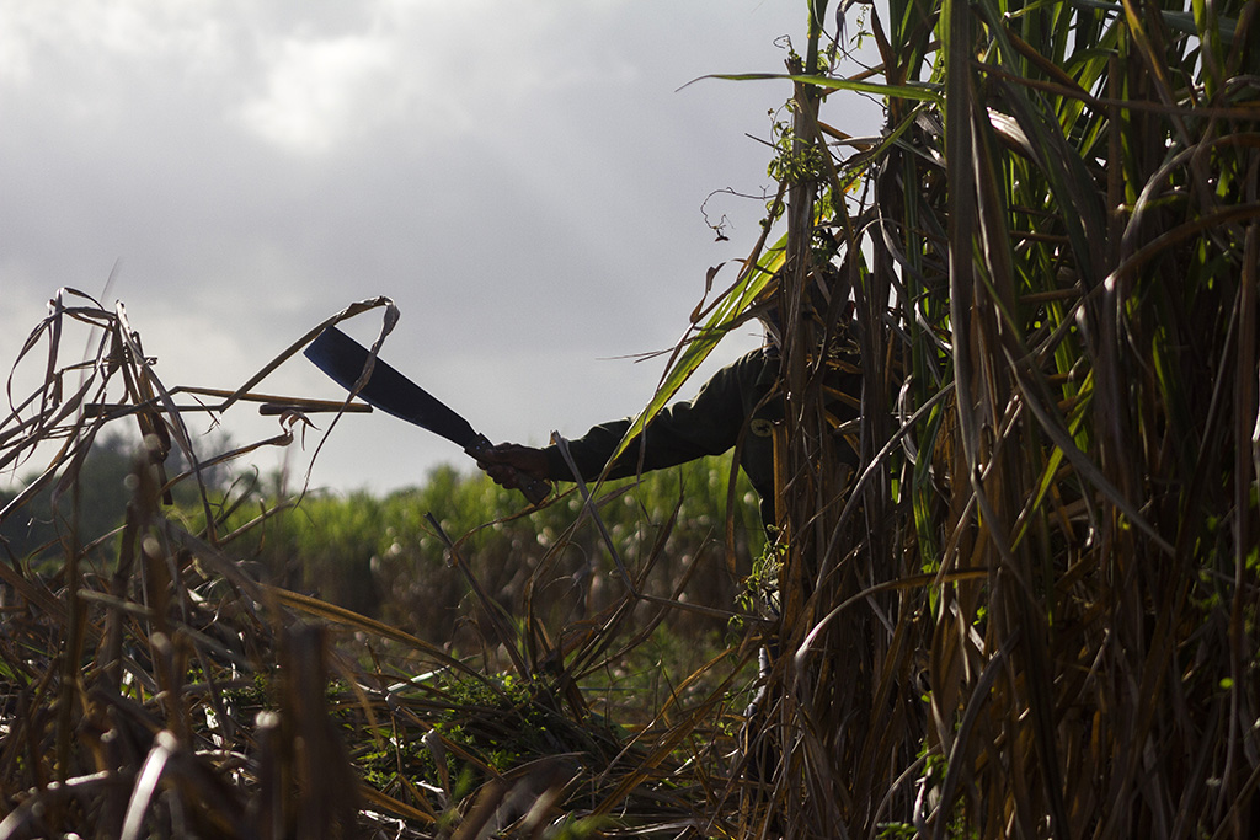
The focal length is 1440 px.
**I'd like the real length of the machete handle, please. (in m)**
0.18m

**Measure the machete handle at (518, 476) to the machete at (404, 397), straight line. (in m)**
0.33m

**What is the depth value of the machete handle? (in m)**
2.82m

